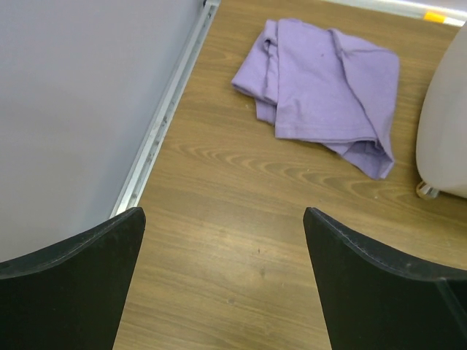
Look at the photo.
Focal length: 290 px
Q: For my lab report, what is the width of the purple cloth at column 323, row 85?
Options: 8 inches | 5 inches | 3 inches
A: 8 inches
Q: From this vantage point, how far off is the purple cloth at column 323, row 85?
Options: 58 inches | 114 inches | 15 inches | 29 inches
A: 15 inches
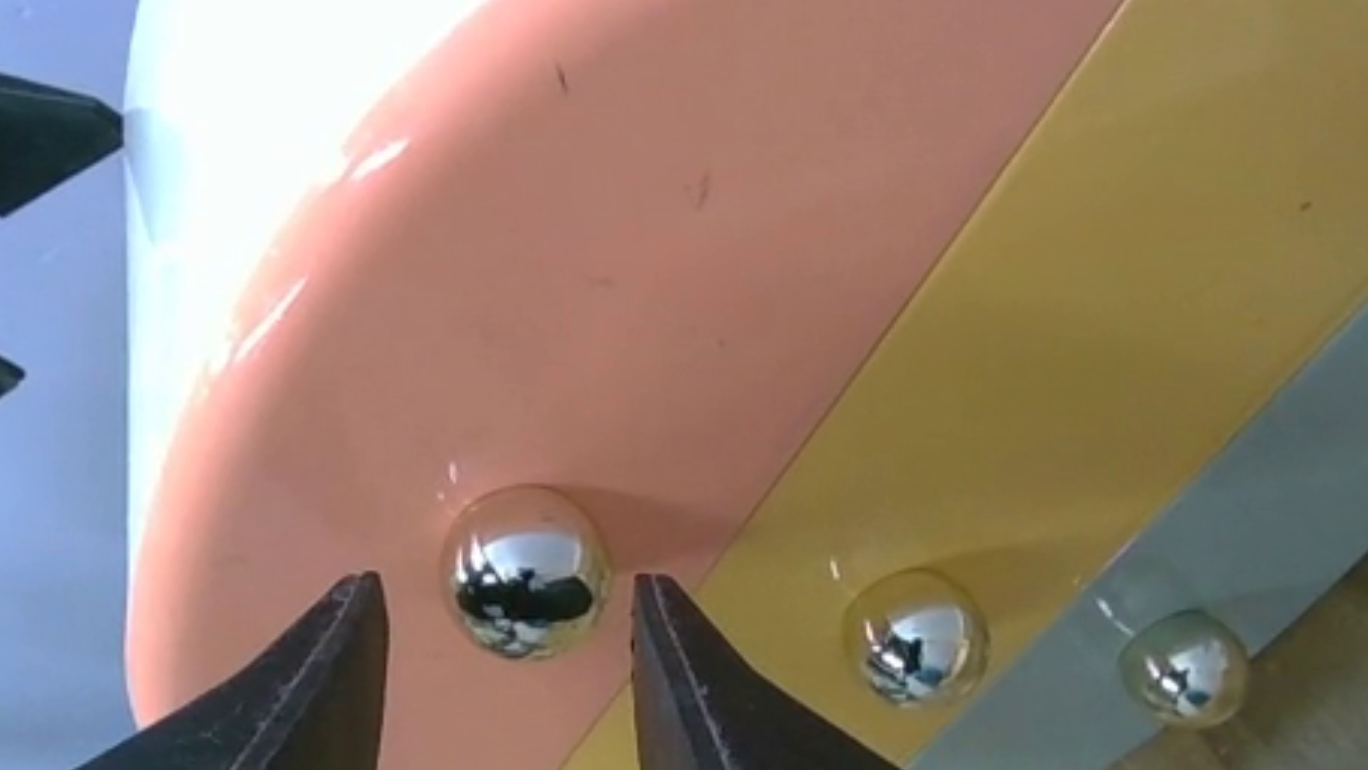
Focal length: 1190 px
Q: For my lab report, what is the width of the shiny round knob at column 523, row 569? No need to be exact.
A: 1 inch
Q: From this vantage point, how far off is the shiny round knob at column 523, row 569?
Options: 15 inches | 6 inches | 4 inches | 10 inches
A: 6 inches
